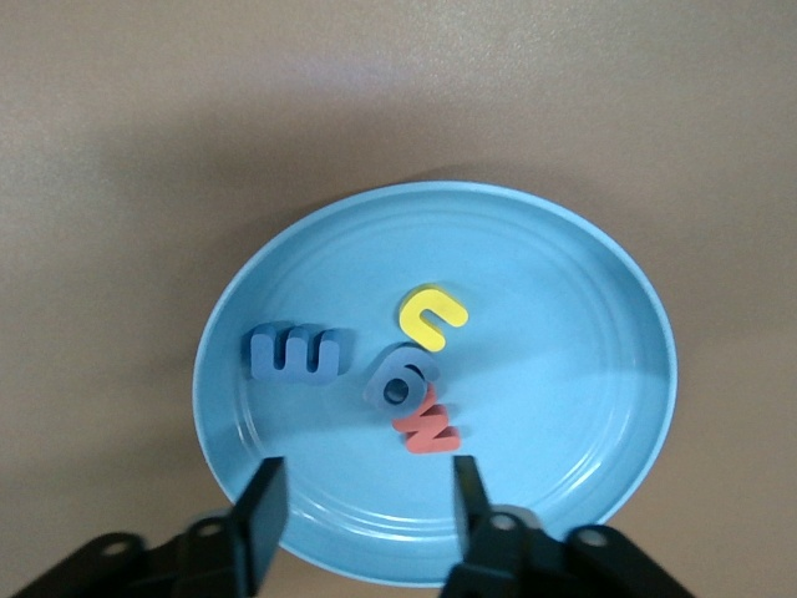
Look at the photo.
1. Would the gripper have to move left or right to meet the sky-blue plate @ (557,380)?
right
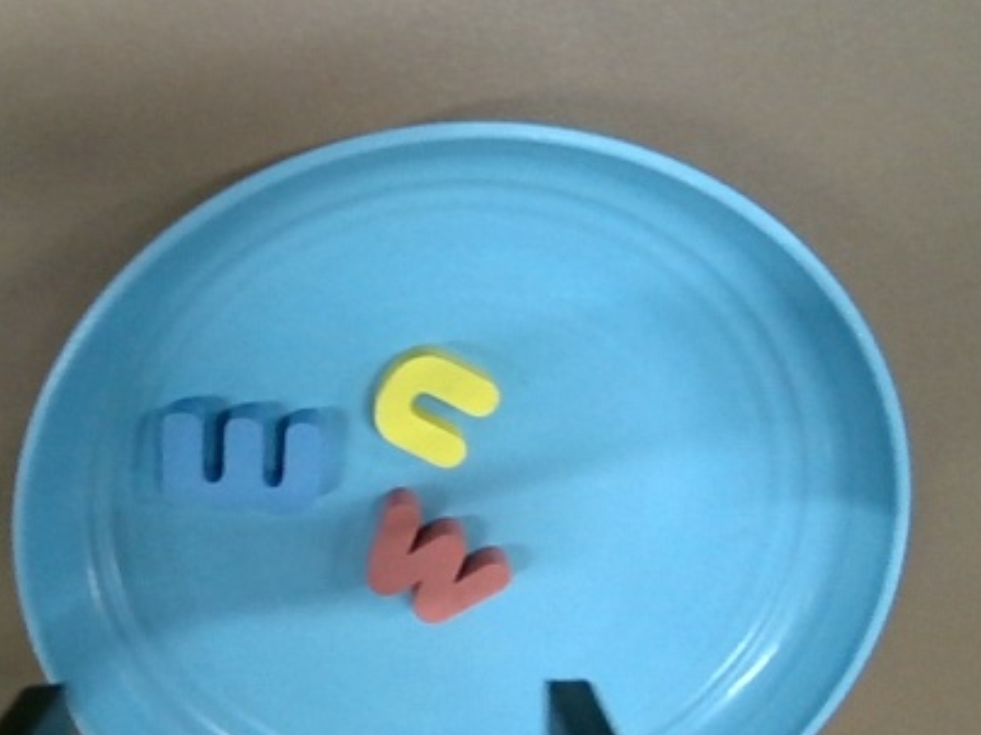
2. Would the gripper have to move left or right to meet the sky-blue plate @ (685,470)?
right
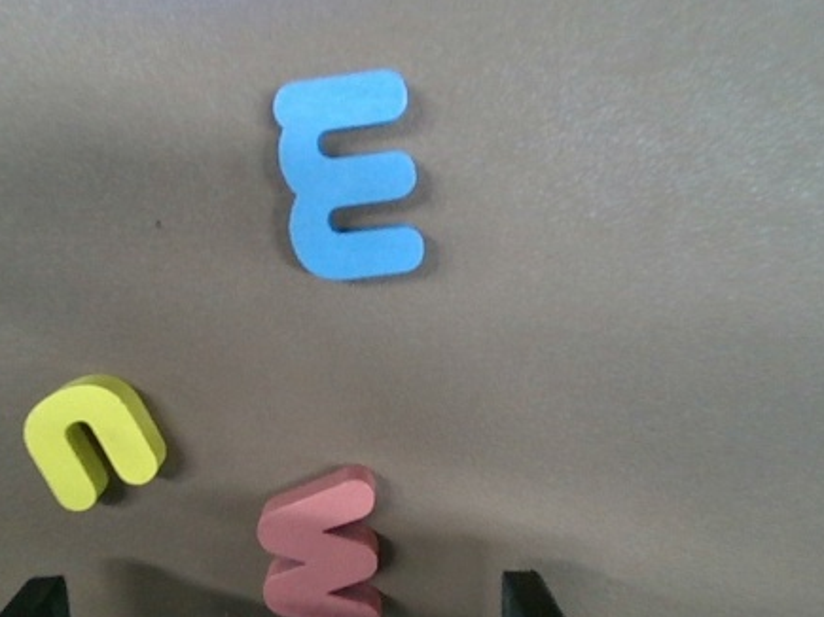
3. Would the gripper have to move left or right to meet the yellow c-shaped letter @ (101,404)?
left
